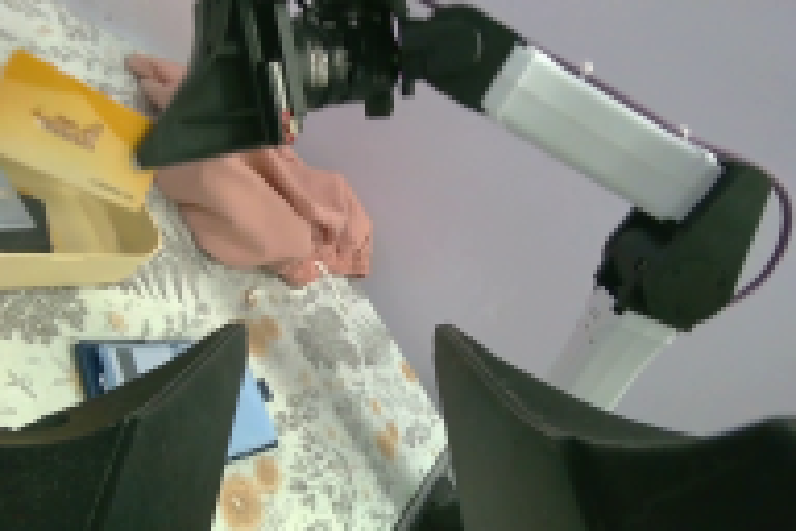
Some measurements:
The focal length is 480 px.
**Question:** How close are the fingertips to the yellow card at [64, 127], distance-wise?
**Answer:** 20.6 cm

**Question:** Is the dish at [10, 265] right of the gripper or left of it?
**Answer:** left

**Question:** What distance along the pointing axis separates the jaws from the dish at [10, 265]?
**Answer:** 9.2 cm

